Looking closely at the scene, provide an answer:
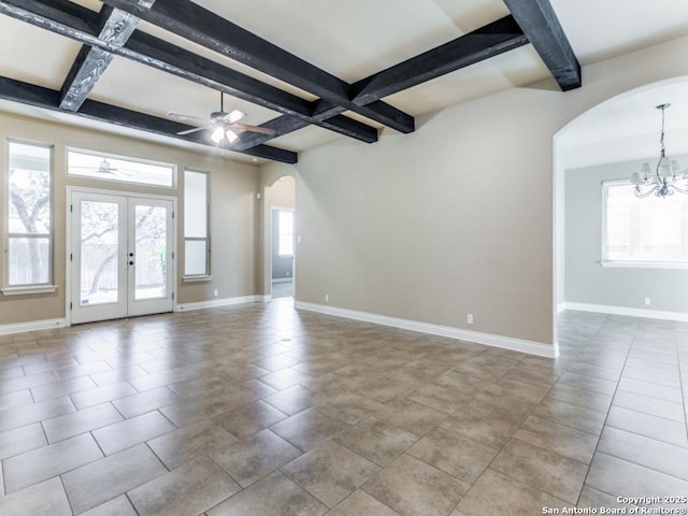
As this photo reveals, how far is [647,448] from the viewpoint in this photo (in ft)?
7.19

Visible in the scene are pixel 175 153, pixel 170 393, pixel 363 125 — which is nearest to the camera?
pixel 170 393

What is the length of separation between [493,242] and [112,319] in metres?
6.27

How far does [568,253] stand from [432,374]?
17.8 ft

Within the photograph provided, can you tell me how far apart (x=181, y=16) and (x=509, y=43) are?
264cm

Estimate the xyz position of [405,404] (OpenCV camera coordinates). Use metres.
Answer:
(0.50, 1.19, 2.80)

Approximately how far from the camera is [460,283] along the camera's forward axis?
15.6 ft

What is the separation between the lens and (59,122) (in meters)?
5.35

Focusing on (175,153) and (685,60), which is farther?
(175,153)

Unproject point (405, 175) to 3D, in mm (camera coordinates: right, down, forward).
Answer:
(952, -1267, 5336)

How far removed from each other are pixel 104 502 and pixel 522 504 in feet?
6.79

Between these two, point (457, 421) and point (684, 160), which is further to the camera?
point (684, 160)

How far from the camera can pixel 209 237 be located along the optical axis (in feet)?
24.2

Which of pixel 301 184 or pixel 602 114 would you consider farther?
pixel 301 184

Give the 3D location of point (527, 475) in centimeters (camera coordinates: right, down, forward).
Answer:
(102, 121, 193)

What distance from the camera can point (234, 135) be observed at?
4.40 m

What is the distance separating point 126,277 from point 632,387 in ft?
23.6

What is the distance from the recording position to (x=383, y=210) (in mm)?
5656

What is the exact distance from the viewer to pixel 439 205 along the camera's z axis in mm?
4949

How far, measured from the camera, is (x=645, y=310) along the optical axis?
249 inches

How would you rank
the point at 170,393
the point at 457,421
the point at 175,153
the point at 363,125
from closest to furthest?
the point at 457,421 → the point at 170,393 → the point at 363,125 → the point at 175,153

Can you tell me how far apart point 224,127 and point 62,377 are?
10.3ft

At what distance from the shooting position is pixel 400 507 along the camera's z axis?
1691 mm
